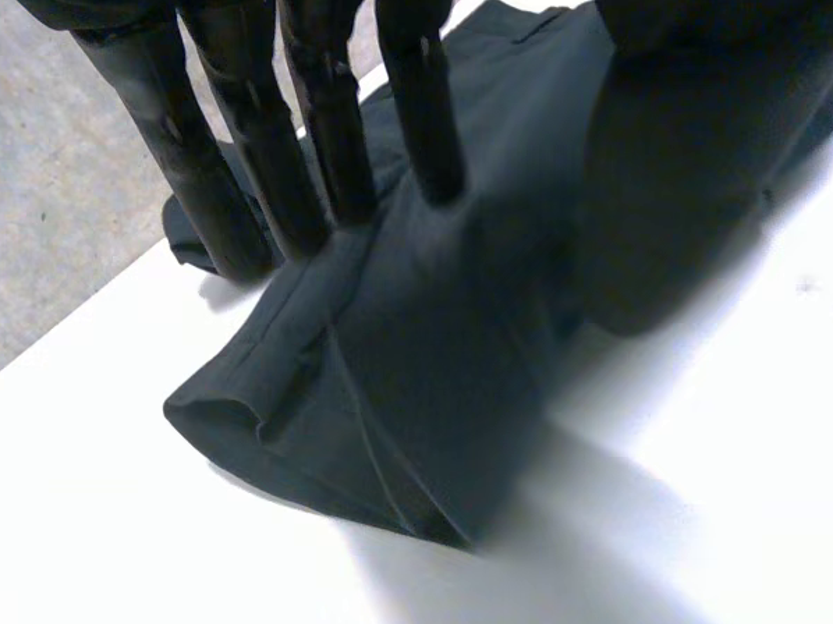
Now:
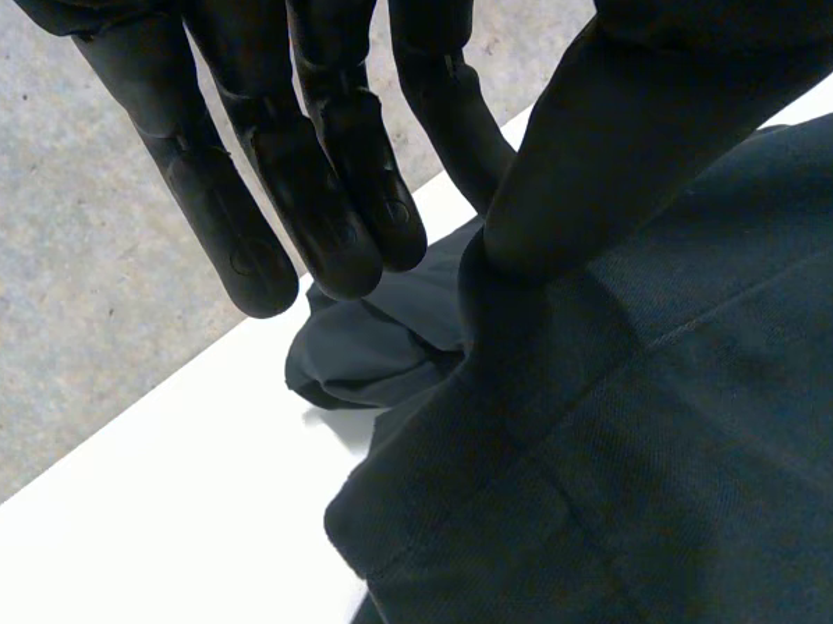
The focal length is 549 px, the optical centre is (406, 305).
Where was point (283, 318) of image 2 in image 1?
hidden
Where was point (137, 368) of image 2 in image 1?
[77, 273]
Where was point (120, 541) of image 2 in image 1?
[64, 405]
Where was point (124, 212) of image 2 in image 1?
[44, 114]
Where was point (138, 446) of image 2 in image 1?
[81, 336]
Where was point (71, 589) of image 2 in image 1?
[21, 448]
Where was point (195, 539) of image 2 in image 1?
[129, 389]
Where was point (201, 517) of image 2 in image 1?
[135, 373]
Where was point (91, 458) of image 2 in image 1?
[38, 355]
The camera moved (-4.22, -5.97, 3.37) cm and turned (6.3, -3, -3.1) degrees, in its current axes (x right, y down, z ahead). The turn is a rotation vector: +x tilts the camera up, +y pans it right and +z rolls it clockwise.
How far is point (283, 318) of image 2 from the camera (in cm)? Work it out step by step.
Match in image 1: hidden, so can't triangulate
Estimated depth ~ 61.2 cm
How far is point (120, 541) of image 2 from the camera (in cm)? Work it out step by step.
Match in image 1: (64, 405)
Lens distortion: small
Corrected for the turn = (64, 405) rotated by (-6.3, 3, 3.1) degrees = (89, 447)
Parallax in y = 447 - 541 = -94 px
Pixels from centre = 447 - 305 = 142 px
Depth = (focal length * move down - pixels from centre * move ahead) / parallax = (549 * (-5.97) - 142 * 3.37) / (-94) = (-3277.53 - 478.54) / (-94) = -3756.07 / (-94) = 40.0 cm
